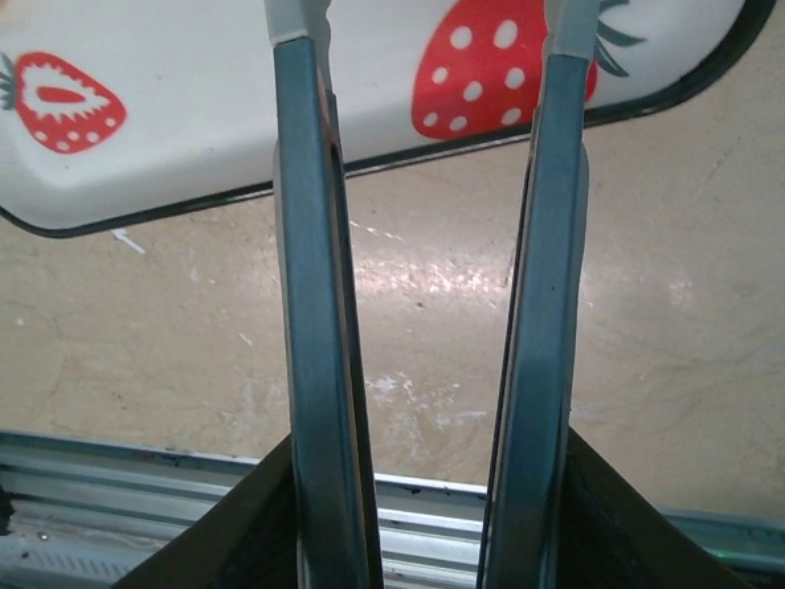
If this image were split down the middle into two tiles, which tile would lack the printed strawberry located at <66, 109>, left or right?
right
Facing the lens head-on, would the printed strawberry located at <66, 109> be off to your left or right?
right
